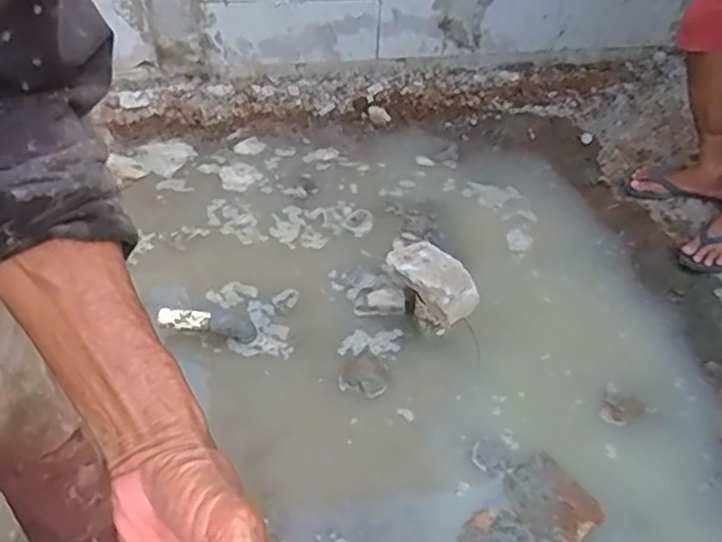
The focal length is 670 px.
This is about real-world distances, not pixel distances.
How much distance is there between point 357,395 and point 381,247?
444 mm

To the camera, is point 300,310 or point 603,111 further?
point 603,111

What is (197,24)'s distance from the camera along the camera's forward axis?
76.05 inches

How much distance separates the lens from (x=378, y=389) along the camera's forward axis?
4.337 ft

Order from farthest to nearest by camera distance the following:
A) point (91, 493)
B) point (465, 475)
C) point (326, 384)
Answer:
point (326, 384)
point (465, 475)
point (91, 493)

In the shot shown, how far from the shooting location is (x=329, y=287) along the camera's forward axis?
1540 millimetres

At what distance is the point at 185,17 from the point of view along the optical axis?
6.292 feet

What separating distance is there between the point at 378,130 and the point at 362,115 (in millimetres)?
76

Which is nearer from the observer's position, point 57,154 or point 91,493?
point 57,154

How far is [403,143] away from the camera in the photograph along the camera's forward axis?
1976mm

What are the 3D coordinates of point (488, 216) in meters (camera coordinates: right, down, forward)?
(0.331, -0.141, 1.724)

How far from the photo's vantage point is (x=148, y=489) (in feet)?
1.224

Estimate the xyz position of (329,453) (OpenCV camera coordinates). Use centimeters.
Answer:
(-5.8, 34.0, 124.0)

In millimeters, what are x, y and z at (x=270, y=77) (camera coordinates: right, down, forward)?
(-283, -603, 2082)

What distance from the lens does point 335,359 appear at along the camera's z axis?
4.548ft

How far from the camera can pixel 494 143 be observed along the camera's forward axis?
201.8 centimetres

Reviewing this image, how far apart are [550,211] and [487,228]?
19.8cm

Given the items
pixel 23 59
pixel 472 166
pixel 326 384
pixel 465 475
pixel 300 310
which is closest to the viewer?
pixel 23 59

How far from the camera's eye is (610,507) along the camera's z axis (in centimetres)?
119.4

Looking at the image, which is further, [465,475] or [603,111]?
[603,111]

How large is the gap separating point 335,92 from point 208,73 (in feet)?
1.297

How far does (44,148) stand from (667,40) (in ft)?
7.340

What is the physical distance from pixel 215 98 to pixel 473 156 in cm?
80.9
